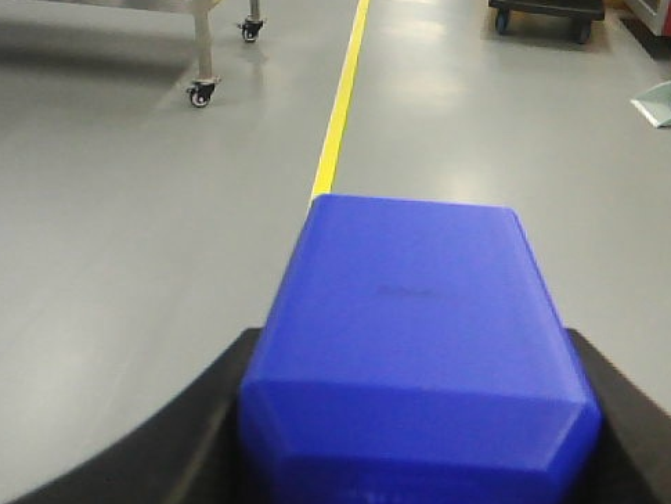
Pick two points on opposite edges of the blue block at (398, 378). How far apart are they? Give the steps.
True size ≈ 4.6 cm
Endpoints: (245, 378), (584, 378)
Size in the image = 584 − 245 = 339 px
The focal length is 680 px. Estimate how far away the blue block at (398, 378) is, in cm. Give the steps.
Distance = focal length × true size ÷ size in the image = 680 × 4.6 ÷ 339 = 9.2 cm
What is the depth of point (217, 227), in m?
1.897
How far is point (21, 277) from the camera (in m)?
1.652
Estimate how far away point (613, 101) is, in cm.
291.7
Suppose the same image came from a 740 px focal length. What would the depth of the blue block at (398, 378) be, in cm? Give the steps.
Distance = focal length × true size ÷ size in the image = 740 × 4.6 ÷ 339 = 10.0 cm
